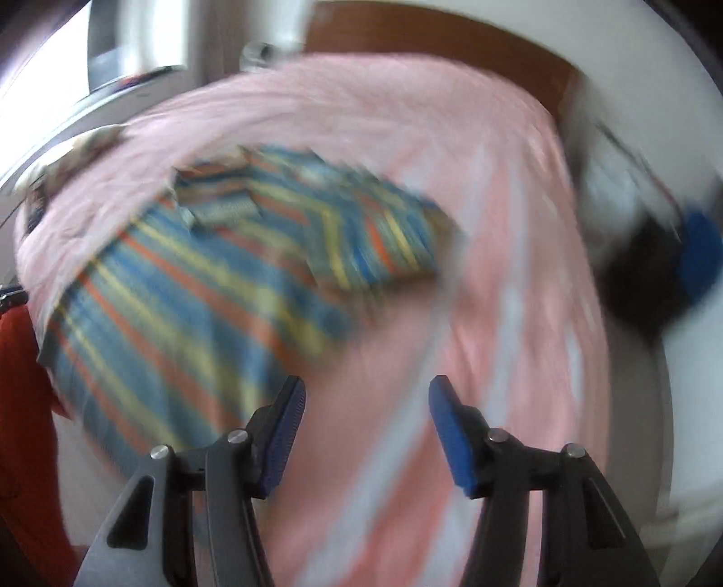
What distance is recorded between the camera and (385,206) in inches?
14.15

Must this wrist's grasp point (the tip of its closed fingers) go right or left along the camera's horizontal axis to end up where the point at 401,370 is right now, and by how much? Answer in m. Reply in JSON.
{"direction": "right", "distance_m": 0.032}

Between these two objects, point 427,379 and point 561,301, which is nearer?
point 427,379

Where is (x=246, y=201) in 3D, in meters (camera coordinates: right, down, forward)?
(-0.160, -0.149, 0.333)

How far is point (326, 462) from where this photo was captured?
188mm

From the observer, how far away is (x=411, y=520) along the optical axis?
0.554 ft

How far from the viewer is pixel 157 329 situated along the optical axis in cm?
21.5

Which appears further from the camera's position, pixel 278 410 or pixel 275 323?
pixel 275 323

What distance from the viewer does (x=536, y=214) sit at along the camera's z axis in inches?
16.83

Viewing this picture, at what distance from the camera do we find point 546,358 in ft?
0.87

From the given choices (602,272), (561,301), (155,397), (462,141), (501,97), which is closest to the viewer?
(155,397)

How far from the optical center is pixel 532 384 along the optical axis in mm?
245

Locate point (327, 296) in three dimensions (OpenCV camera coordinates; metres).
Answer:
(-0.036, -0.014, 0.268)

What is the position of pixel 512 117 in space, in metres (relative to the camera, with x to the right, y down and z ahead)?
(0.663, -0.871, 0.896)

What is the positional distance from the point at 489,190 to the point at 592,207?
41.91 inches

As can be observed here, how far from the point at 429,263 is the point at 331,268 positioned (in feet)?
0.37

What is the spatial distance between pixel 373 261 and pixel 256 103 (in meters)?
0.72

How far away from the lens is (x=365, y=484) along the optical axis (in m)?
0.18

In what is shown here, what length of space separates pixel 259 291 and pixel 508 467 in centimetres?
25.2

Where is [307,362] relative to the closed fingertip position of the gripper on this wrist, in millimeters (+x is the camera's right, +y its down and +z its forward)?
(-49, 7, 100)

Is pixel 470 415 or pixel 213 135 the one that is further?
pixel 213 135

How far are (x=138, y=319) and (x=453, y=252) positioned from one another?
37.1cm

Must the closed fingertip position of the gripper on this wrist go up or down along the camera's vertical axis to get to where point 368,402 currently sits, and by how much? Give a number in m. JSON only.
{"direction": "down", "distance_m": 0.039}

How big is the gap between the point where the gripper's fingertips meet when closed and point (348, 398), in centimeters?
9.9

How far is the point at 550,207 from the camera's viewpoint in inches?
19.70

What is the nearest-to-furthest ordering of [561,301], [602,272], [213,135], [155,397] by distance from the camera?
[155,397], [561,301], [213,135], [602,272]

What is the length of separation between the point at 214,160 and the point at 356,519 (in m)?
0.55
